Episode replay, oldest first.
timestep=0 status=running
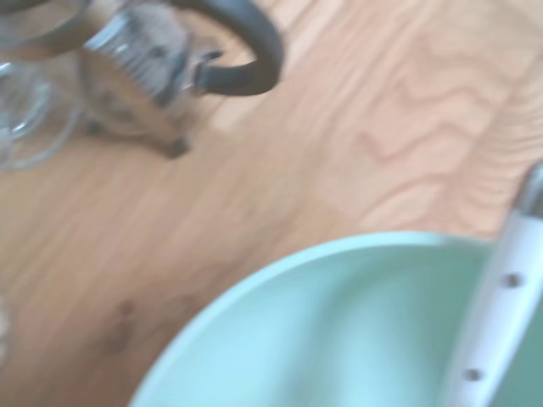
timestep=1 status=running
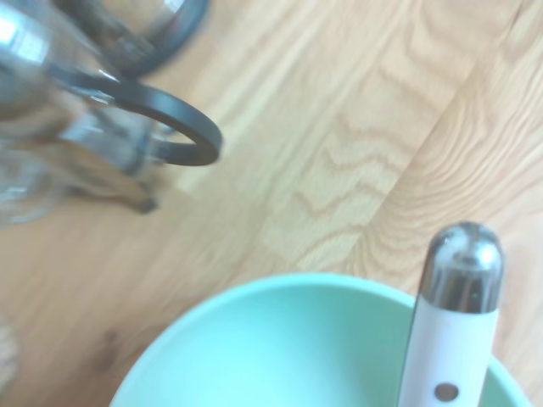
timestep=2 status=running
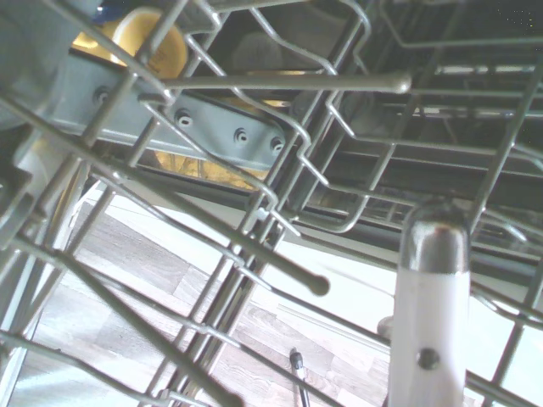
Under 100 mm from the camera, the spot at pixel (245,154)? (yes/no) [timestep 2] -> No.
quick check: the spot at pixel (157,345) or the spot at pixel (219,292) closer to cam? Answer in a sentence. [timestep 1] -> The closer one is the spot at pixel (157,345).
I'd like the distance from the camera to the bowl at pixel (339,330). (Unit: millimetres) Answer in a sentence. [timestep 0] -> The depth is 212 mm.
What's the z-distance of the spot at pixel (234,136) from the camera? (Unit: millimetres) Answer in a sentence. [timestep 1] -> That's 335 mm.
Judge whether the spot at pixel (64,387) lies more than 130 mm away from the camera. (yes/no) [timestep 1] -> Yes.
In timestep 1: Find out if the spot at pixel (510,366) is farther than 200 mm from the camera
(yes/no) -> Yes.
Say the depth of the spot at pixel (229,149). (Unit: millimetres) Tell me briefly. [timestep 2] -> 250 mm from the camera.
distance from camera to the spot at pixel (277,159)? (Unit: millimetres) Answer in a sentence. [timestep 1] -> The spot at pixel (277,159) sits about 326 mm away.
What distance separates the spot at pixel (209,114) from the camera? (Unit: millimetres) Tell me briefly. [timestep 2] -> About 236 mm from the camera.
